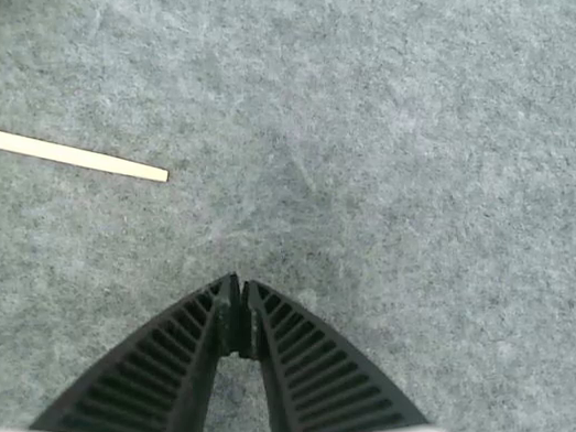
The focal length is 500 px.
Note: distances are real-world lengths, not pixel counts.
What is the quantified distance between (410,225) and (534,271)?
7.0cm

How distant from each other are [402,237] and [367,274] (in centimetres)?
2.7

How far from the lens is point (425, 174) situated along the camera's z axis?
23.4 cm

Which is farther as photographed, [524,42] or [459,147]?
[524,42]

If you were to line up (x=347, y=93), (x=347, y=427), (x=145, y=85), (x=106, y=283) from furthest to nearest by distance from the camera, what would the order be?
(x=347, y=93) > (x=145, y=85) > (x=106, y=283) > (x=347, y=427)

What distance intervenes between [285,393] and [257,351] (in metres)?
0.030

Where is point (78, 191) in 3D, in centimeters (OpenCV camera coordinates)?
(-7.2, -0.9, 16.9)

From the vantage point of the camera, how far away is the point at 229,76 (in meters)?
0.207

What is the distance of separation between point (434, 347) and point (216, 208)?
0.346 feet

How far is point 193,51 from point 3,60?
0.070m

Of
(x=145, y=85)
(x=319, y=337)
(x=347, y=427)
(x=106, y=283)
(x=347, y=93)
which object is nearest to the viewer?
(x=347, y=427)

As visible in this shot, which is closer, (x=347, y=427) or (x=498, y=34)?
(x=347, y=427)

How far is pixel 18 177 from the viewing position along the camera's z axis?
16.5 centimetres

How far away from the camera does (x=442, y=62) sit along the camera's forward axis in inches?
10.33

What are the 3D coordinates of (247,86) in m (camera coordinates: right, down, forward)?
(-0.017, -0.055, 0.209)

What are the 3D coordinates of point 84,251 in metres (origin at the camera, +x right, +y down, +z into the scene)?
(-0.067, 0.012, 0.164)

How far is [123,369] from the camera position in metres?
0.093

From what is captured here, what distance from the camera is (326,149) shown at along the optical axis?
0.705 ft

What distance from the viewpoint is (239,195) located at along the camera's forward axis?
0.191 metres

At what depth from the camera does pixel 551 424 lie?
21.6cm

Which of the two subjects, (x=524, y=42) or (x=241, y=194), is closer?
(x=241, y=194)

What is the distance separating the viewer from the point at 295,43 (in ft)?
0.749

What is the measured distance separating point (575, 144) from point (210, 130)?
0.692 ft
